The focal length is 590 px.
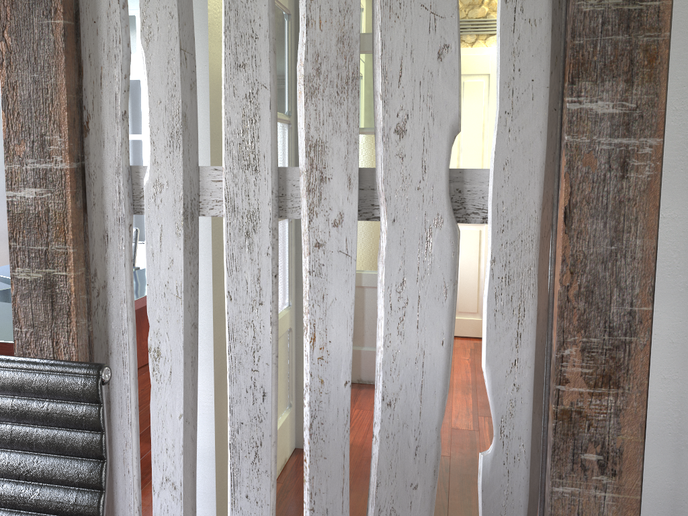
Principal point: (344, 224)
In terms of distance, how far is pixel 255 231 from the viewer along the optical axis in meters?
1.37

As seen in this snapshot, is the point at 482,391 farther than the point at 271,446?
Yes

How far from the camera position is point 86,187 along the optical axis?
1.44 metres

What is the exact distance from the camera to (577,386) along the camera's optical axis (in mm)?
1222

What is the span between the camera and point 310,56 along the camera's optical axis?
1303 millimetres

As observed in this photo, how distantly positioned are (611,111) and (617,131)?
41mm

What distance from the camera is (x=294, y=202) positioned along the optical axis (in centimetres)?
136

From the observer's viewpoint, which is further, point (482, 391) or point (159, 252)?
point (482, 391)

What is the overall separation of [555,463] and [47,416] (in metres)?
1.02

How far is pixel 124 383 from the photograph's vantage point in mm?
1474

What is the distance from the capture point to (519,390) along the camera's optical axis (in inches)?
50.8

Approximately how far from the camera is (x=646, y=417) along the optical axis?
3.96ft

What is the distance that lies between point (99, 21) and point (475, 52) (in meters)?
3.64

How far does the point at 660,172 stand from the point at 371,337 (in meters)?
2.78

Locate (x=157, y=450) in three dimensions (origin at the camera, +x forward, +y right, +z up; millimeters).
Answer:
(1479, -463, -561)

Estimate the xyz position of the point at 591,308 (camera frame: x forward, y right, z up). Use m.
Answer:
(1.20, 0.50, -0.17)

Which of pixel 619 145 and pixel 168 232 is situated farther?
pixel 168 232

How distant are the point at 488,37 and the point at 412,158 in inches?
144

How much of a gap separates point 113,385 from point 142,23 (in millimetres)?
878

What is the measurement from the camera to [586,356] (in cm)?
121

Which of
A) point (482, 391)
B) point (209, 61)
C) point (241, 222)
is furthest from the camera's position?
point (482, 391)

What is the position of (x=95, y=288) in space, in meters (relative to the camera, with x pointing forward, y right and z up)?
(1.46, -0.61, -0.16)

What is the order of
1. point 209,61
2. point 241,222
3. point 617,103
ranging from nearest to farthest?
point 617,103 < point 241,222 < point 209,61
